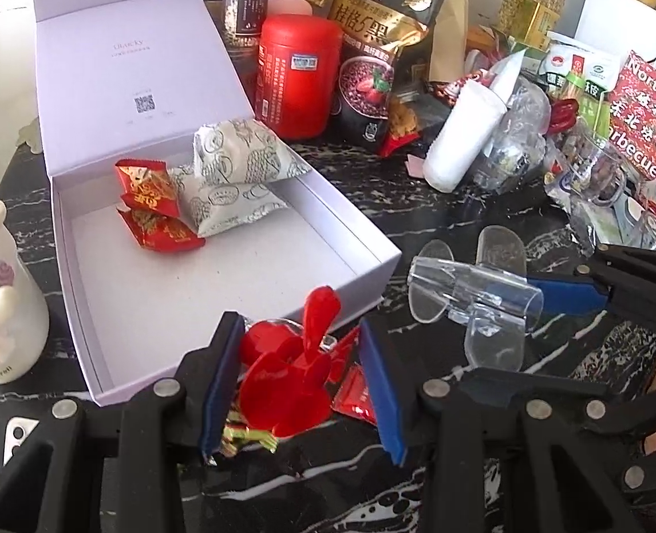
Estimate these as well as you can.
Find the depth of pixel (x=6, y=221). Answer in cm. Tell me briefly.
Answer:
Roughly 26.1cm from the viewpoint.
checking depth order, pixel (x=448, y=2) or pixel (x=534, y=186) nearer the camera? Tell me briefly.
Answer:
That's pixel (x=448, y=2).
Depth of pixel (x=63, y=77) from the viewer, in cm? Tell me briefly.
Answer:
It's about 24.6cm away.
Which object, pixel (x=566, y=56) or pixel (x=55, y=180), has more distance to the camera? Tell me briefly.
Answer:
Pixel (x=566, y=56).
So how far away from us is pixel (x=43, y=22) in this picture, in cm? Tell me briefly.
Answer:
Depth: 23.3cm.
